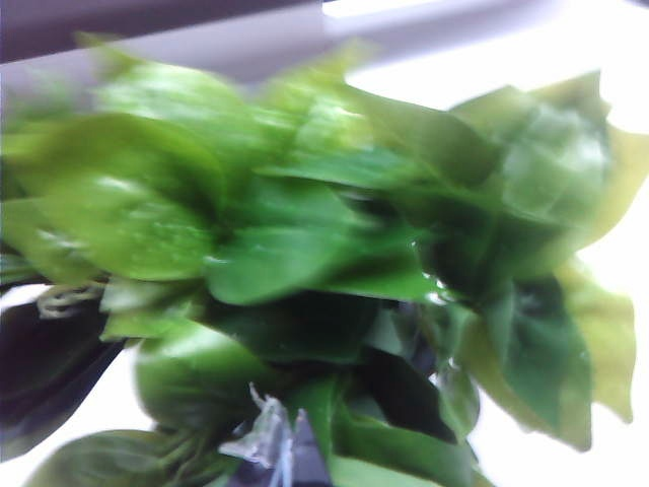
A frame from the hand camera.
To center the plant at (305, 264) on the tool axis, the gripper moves 0.2 centimeters right and 1.7 centimeters up.
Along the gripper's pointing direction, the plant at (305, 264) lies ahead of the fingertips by 3.8 centimeters.
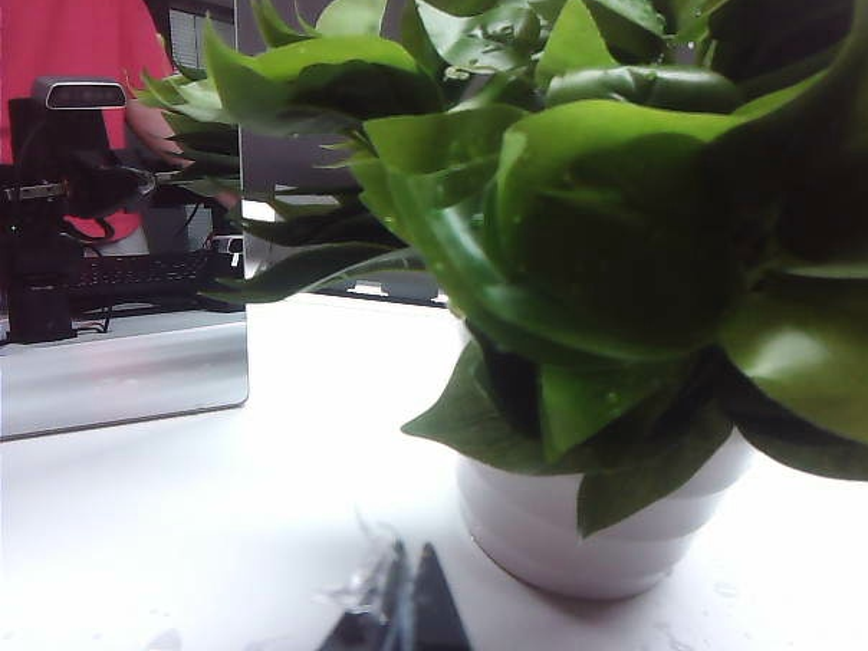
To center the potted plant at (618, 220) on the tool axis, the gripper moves 3.8 centimeters right and 3.1 centimeters up.
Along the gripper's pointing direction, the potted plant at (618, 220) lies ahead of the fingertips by 6.0 centimeters.
